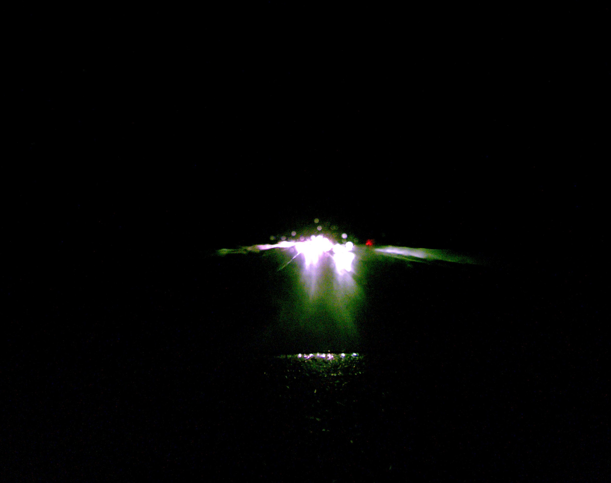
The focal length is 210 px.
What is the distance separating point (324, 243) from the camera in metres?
75.5

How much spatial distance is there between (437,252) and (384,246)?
9331 mm

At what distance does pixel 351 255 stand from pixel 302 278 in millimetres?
13637

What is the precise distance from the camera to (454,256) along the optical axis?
10.8 metres

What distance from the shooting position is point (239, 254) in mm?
27290

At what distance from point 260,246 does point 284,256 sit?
14029 mm

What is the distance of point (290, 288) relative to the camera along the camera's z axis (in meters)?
7.65

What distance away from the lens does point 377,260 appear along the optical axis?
17.0 m

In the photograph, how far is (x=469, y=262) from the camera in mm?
9685

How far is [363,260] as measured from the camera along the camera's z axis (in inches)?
673

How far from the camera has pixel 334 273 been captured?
10857mm

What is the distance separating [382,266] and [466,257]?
418 cm

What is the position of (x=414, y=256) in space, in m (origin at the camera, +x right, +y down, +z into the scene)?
(7.49, 0.86, 14.98)

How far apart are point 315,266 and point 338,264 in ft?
5.91

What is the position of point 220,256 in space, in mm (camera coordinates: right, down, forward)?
(-8554, 1210, 21176)

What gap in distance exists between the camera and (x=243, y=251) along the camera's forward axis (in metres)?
28.5

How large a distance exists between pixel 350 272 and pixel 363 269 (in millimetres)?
1322

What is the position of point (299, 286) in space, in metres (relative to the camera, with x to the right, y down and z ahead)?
(-0.25, 1.58, 7.92)
